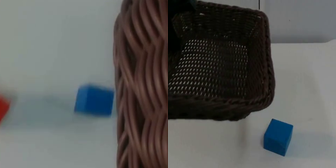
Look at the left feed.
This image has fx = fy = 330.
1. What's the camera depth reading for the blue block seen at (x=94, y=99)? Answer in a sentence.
The camera sees the blue block seen at (x=94, y=99) at a depth of 32.3 centimetres.
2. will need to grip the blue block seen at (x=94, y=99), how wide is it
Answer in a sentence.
From the image, the width of the blue block seen at (x=94, y=99) is estimated at 3.6 centimetres.
